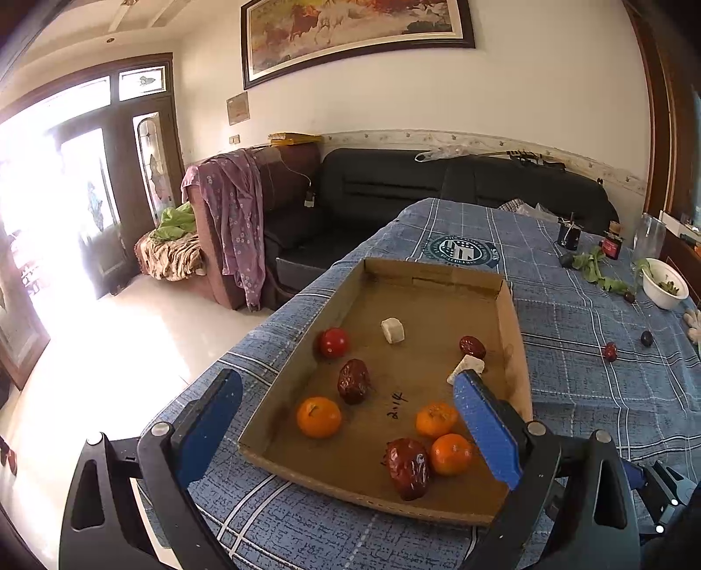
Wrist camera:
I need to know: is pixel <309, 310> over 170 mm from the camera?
Yes

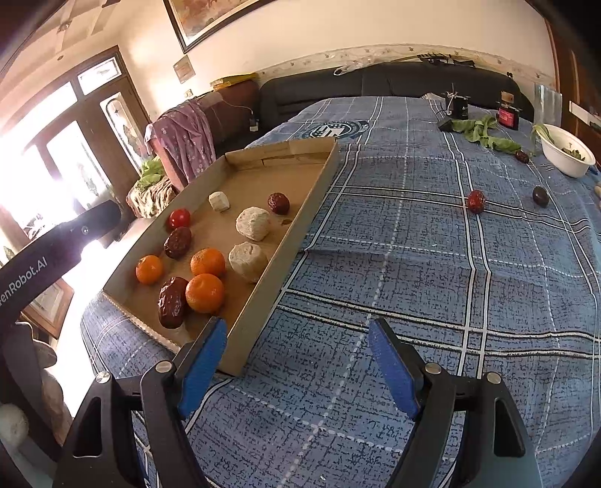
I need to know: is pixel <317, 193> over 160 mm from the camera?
Yes

